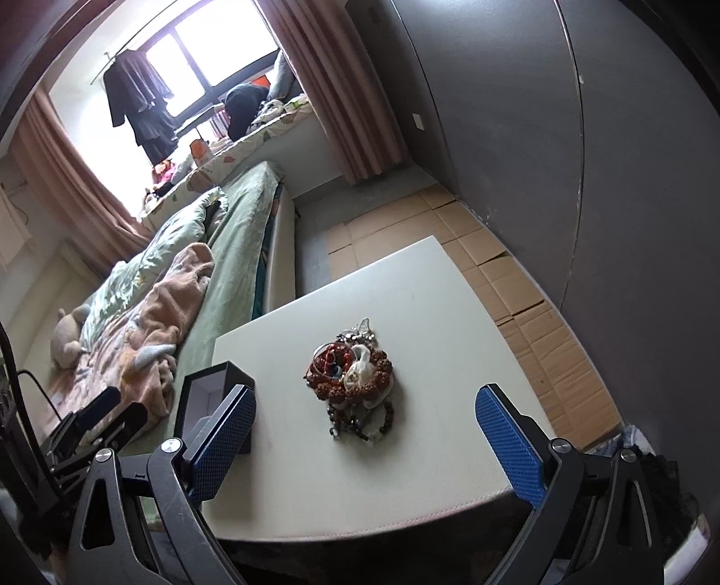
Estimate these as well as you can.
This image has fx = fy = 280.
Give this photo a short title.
Sorting Beads in the Bedroom
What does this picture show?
A robot gripper's two jaws reach over a pale table with a pile of beaded jewelry and an open box, in a bedroom with a bed and a bright window.
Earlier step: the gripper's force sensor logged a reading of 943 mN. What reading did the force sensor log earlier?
943 mN
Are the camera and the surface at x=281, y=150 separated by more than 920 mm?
yes
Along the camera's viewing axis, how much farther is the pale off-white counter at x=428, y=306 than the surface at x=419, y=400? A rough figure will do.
The pale off-white counter at x=428, y=306 is 70 mm farther back.
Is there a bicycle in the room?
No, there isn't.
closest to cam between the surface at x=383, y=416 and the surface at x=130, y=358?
The surface at x=383, y=416, by the look of it.
